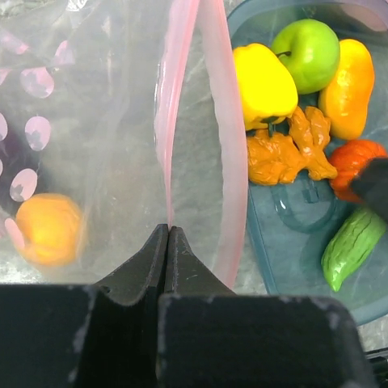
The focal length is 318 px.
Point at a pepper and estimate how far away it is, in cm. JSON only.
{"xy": [265, 81], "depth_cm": 32.5}
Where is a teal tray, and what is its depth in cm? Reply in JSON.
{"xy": [257, 243], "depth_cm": 39.7}
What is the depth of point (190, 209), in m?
0.373
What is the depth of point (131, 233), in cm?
35.4
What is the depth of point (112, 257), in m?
0.349
